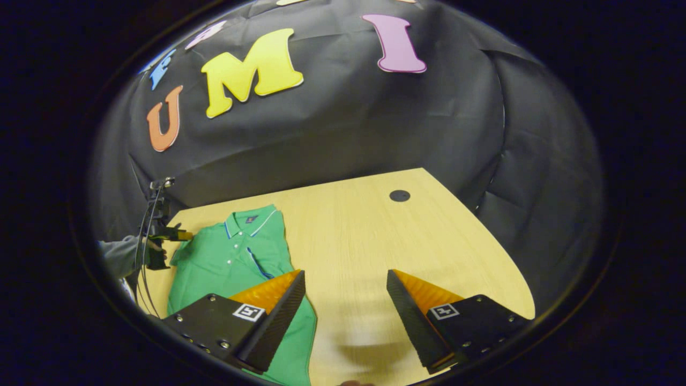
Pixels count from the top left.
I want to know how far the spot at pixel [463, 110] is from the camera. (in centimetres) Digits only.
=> 40
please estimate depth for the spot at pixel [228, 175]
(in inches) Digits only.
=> 19
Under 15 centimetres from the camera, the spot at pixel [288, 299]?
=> yes
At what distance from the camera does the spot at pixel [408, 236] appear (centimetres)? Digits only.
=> 30
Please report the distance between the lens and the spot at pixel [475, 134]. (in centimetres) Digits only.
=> 44
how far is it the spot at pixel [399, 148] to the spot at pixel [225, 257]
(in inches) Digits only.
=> 23
